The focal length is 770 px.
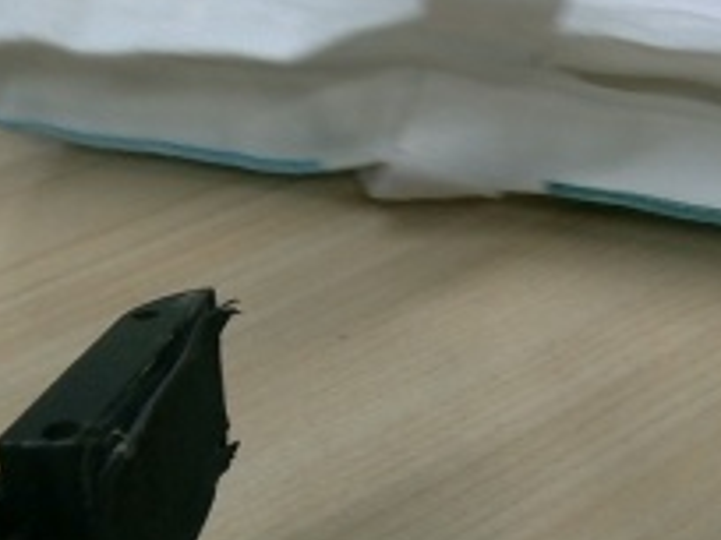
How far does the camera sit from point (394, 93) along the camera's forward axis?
17.3 cm

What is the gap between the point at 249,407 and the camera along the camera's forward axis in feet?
0.488

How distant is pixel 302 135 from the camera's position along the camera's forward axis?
0.176 meters

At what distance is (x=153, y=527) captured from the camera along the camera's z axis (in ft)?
0.252

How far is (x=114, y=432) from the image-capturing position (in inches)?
2.81

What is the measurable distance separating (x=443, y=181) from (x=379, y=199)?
0.051ft

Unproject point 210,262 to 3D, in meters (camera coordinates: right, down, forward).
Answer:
(-0.032, -0.002, 0.167)

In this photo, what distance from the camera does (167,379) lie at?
0.267ft

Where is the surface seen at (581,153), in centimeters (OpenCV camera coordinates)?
(5.0, -2.6, 17.0)

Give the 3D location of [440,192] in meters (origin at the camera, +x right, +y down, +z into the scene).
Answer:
(0.018, -0.018, 0.172)

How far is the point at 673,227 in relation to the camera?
17.2cm

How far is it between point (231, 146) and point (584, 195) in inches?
3.17

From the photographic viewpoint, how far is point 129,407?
7.4 centimetres

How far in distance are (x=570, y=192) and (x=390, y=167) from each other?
1.60 inches

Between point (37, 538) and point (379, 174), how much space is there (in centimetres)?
11.7

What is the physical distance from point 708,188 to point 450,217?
0.190ft

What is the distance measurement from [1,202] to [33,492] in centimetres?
12.4

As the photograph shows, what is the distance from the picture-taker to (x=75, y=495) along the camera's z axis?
68 mm
